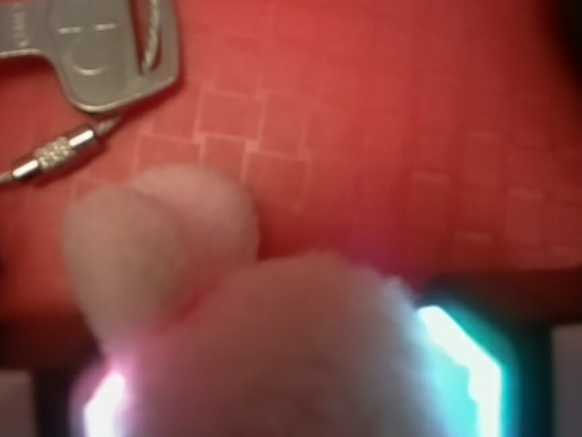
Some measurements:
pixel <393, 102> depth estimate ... 7.1 centimetres.
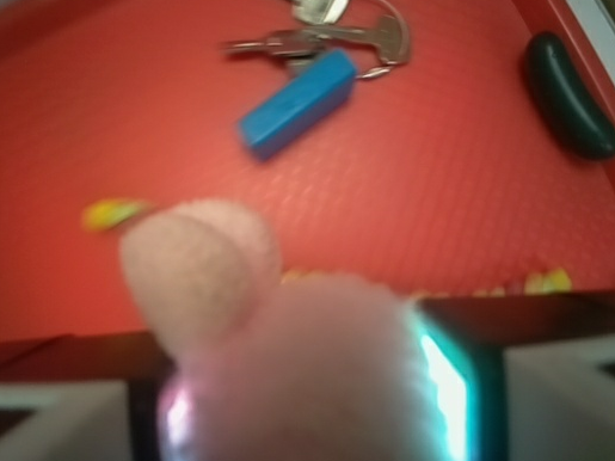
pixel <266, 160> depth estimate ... 19.9 centimetres.
